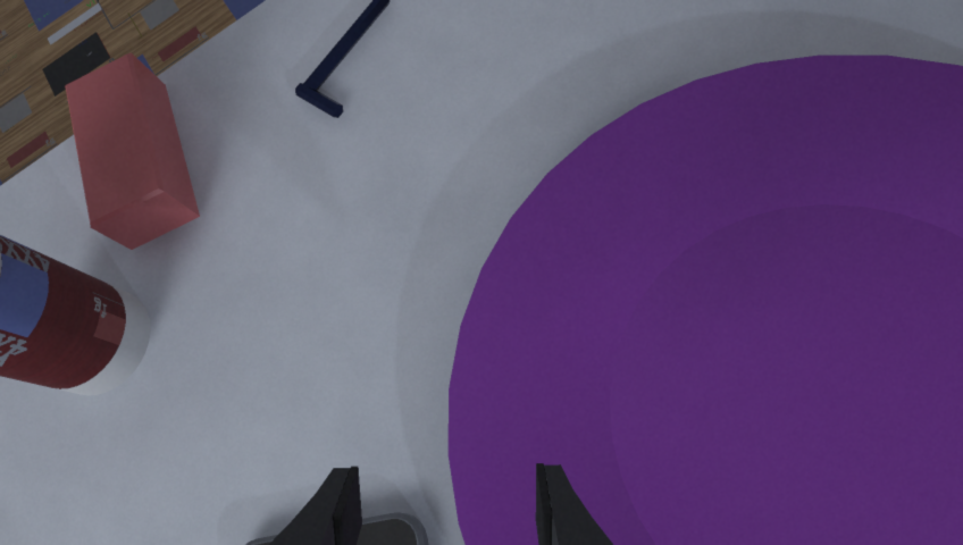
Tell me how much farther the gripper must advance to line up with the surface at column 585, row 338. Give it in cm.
Approximately 7.3 centimeters.
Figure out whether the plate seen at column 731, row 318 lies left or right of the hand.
Easy: right.
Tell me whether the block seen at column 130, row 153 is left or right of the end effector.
Left.
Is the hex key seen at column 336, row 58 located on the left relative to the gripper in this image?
yes
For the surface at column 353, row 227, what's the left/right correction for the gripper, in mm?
Looks like 45 millimeters left.
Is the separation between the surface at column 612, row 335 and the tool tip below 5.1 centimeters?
no
